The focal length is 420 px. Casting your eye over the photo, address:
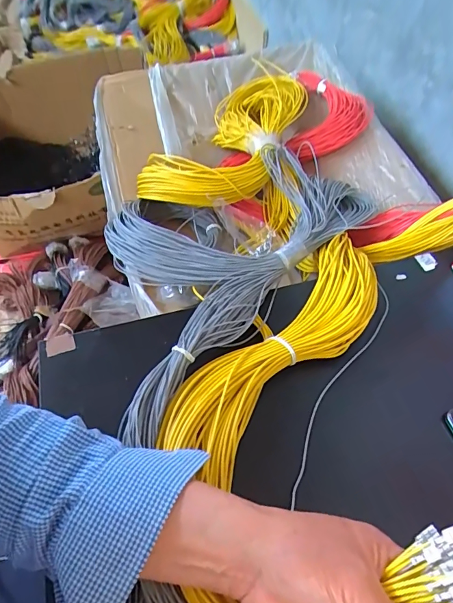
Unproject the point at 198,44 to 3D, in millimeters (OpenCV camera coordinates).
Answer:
(-114, -1031, 1671)

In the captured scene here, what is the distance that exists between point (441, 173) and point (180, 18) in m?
1.523

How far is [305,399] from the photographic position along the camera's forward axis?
39.6 cm

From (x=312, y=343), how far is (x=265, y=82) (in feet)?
1.639

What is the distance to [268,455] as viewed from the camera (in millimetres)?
372

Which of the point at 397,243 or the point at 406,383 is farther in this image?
the point at 397,243

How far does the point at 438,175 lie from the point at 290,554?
0.741 m

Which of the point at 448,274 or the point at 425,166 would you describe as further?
the point at 425,166

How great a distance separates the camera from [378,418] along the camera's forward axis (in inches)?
15.30

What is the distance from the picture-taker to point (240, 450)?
1.218ft

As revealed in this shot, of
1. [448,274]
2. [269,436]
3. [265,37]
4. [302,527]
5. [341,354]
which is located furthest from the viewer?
[265,37]

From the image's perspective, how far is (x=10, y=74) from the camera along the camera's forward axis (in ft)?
3.532

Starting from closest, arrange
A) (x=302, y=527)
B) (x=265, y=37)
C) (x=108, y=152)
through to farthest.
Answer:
1. (x=302, y=527)
2. (x=108, y=152)
3. (x=265, y=37)

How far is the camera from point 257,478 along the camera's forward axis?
1.180ft

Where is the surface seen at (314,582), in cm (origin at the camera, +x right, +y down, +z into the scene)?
(5.0, 16.0, 23.7)

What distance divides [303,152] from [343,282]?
316mm

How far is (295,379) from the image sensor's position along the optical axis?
16.08 inches

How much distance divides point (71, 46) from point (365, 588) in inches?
83.85

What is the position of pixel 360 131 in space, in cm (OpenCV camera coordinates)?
(22.2, -28.1, 68.8)

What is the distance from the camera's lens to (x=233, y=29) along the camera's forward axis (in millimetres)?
1697

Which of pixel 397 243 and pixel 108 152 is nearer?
pixel 397 243

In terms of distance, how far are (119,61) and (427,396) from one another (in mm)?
1166

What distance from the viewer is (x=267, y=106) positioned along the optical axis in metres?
0.673
